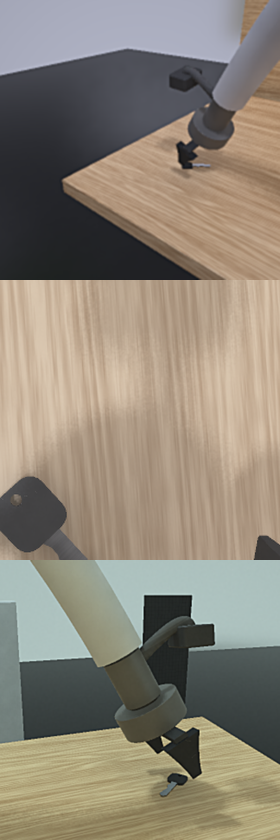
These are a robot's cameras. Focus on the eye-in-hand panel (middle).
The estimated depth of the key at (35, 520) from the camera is 5.8 inches.
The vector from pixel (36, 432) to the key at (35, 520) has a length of 1.2 inches.
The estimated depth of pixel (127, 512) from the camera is 6.3 inches.
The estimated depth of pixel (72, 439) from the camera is 6.2 inches.
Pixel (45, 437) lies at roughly 6.1 inches from the camera.
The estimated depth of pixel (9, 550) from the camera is 5.7 inches.
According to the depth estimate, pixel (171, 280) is 7.0 inches from the camera.
